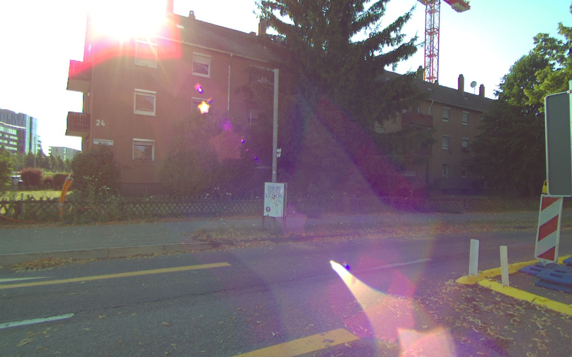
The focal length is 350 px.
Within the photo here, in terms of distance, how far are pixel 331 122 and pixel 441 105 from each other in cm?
2480

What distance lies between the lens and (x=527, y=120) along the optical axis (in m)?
29.4

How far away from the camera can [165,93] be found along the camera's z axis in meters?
20.7

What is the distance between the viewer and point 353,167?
1586 cm

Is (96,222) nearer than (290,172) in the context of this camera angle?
Yes

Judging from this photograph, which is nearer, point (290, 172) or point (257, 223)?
point (257, 223)

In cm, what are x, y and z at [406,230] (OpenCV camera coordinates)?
(340, 143, 1006)

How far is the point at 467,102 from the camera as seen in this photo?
1581 inches

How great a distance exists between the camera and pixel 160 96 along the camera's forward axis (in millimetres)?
20499

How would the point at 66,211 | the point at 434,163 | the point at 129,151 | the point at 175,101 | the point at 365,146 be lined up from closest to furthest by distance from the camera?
the point at 66,211 → the point at 365,146 → the point at 129,151 → the point at 175,101 → the point at 434,163

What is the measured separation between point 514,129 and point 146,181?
28976 mm

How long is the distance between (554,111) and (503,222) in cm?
798

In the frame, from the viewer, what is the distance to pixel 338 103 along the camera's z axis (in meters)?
16.2

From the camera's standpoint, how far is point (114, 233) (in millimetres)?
7668

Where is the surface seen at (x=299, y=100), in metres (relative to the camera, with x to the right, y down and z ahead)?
(0.67, -3.93, 18.19)

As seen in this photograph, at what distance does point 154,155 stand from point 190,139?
4870 millimetres

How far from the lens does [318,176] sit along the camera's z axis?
18.1 metres

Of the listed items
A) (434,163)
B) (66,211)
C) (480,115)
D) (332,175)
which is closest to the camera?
(66,211)

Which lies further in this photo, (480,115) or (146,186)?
(480,115)

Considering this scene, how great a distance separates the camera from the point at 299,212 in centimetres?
1270

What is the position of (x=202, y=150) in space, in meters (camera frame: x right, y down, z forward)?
(-4.06, -1.32, 16.62)

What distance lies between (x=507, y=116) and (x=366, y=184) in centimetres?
2125

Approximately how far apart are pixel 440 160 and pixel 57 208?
35167mm
